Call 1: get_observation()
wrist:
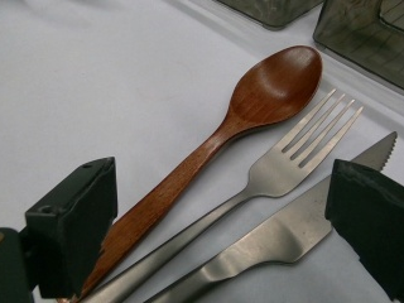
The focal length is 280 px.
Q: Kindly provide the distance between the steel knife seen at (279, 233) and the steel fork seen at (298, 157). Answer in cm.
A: 4.2 centimetres
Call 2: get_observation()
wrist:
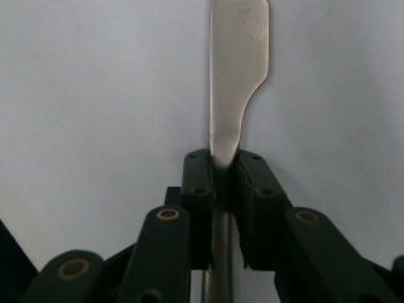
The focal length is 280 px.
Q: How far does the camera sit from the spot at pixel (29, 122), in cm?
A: 10.3 centimetres
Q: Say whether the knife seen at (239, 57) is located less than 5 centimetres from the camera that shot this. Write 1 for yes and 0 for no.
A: 0
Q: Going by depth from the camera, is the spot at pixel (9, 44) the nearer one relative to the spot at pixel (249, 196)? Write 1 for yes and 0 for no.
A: 0
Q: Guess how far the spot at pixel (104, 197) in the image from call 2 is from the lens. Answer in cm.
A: 10.8 centimetres
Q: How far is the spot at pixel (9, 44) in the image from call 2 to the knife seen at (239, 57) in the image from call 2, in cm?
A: 8.4 centimetres
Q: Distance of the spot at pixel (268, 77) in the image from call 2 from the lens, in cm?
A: 10.0 centimetres
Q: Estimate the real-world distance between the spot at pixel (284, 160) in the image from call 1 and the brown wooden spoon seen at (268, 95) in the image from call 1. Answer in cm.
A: 3.9 centimetres
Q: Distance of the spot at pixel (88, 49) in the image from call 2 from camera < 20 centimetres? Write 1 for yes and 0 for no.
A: 1
